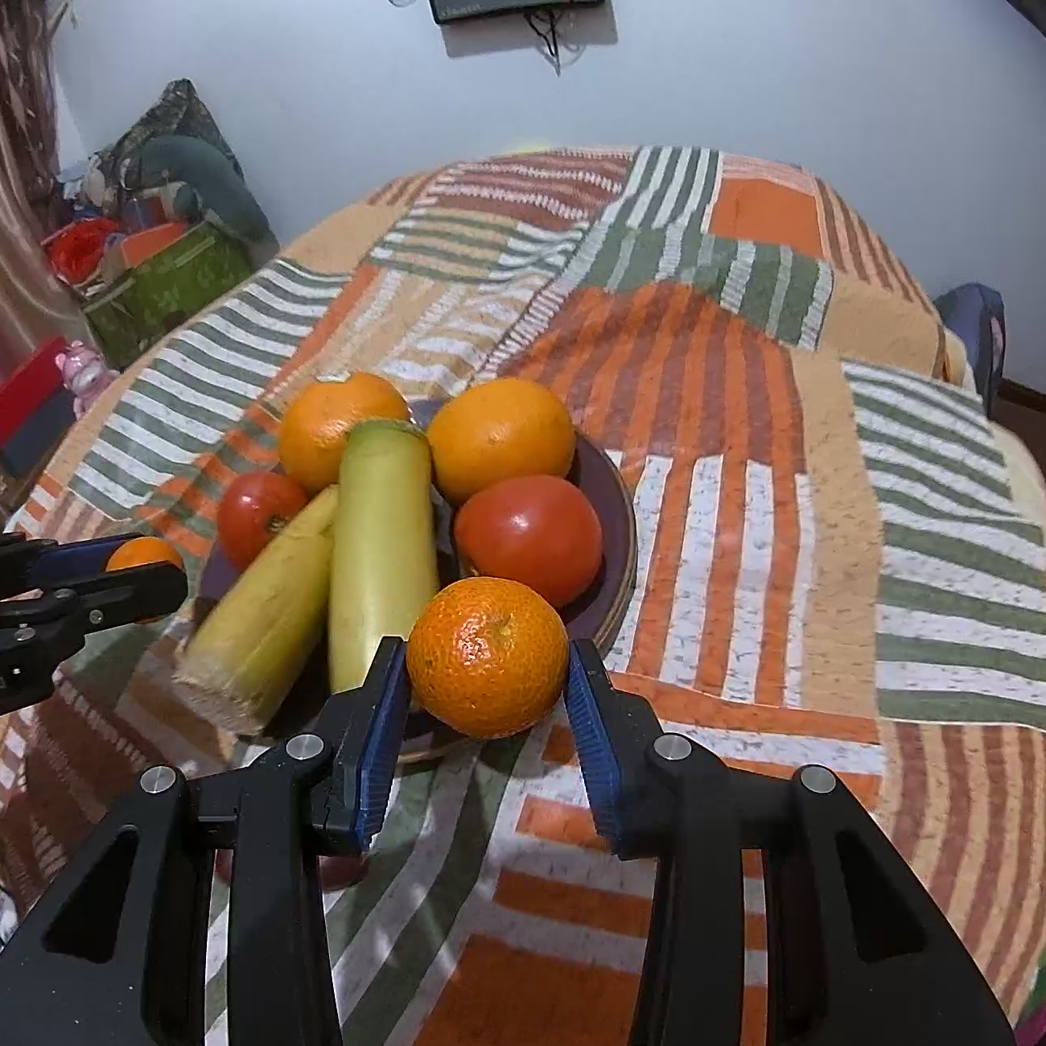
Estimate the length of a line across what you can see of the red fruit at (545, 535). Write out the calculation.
True span ~ 4.9 cm
Edge pixels: (467, 501), (601, 561)
Span in the image = sqrt((601 - 467)**2 + (561 - 501)**2) = 147 px
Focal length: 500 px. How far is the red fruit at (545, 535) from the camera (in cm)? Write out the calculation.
Depth = focal length * true span / span in the image = 500 * 4.9 / 147 = 16.7 cm
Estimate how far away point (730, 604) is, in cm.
16.6
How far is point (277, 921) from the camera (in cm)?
4.2
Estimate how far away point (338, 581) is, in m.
0.154
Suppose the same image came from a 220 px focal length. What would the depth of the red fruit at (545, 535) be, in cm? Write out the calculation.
Depth = focal length * true span / span in the image = 220 * 4.9 / 147 = 7.3 cm
